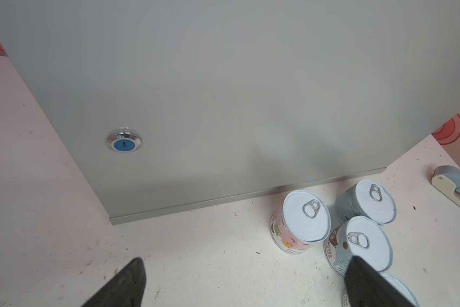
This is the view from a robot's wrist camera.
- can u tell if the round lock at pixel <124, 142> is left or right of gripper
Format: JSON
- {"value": "left"}
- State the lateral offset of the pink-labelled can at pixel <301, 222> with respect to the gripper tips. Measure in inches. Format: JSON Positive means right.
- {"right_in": 3.3}
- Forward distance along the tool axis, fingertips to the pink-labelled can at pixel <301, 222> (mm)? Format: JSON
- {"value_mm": 172}
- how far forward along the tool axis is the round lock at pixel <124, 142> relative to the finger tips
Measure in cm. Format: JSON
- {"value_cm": 10.7}
